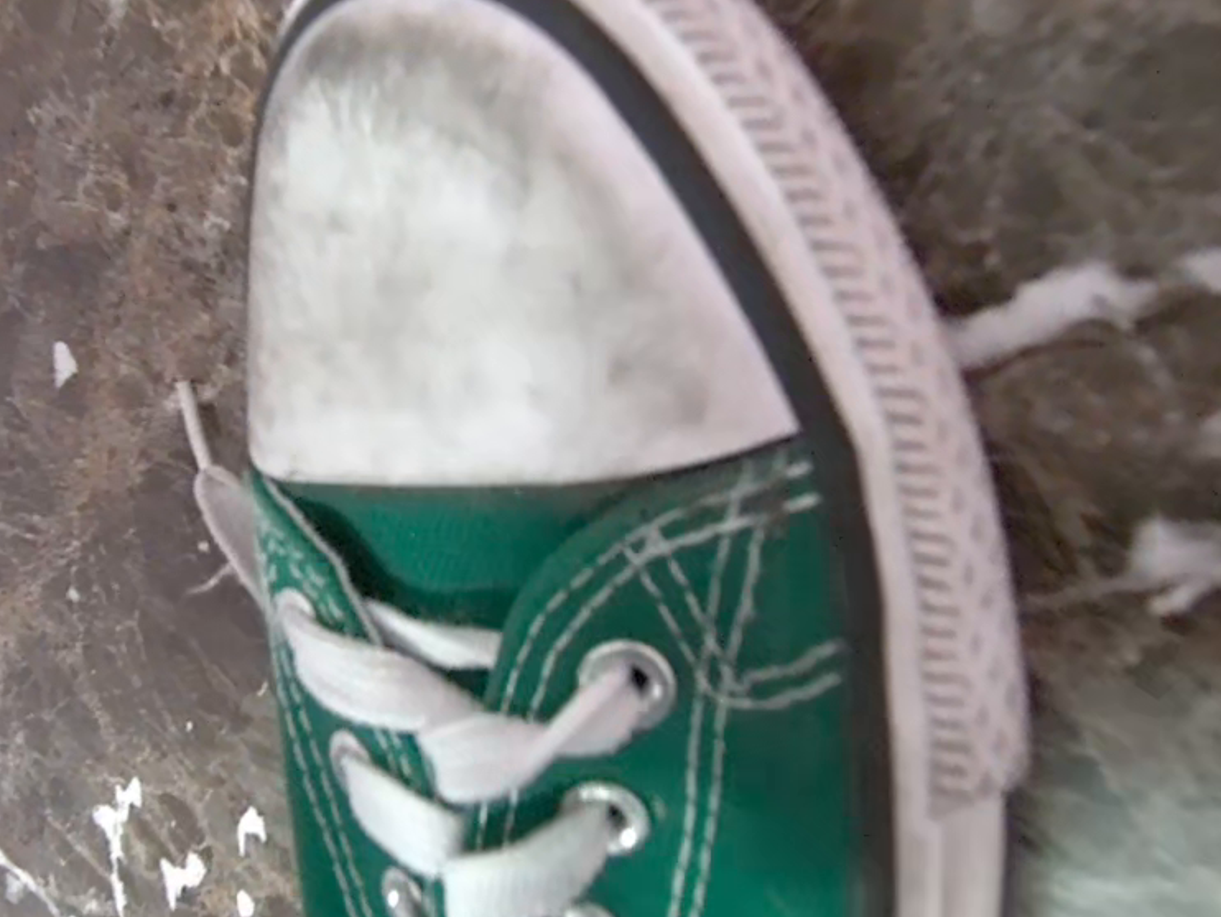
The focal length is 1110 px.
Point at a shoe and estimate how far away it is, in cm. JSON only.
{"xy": [611, 517], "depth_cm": 10.4}
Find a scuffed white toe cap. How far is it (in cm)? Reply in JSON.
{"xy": [491, 333], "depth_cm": 10.7}
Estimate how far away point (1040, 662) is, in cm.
11.9
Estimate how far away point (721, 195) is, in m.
0.10
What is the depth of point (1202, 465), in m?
0.10
